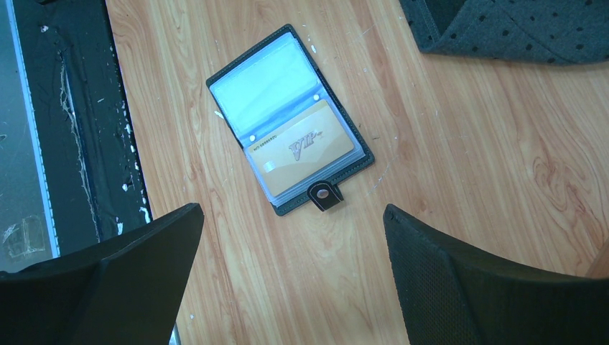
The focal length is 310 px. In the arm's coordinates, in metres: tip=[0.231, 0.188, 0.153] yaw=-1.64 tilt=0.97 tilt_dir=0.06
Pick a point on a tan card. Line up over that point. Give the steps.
Tan card: at (301, 147)
Going straight down, the gripper lands at: (319, 206)
Gap right in the image ≈ -0.017 m
Gap up in the image ≈ 0.052 m
Image right, in the arm's axes = (cos(yaw), sin(yaw)) = (cos(-1.64), sin(-1.64)) = (-0.069, -0.998)
Image up, in the arm's axes = (-sin(yaw), cos(yaw)) = (0.998, -0.069)
Move = gap right × image right + gap up × image up = -0.017 × (-0.069, -0.998) + 0.052 × (0.998, -0.069) = (0.053, 0.013) m
Goal = tip + move = (0.231, 0.188) + (0.053, 0.013) = (0.284, 0.201) m
Length of the move = √(0.053² + 0.013²) = 0.055 m
Lined up before moving (within 0.02 m)? 0.055 ≥ 0.02, so no
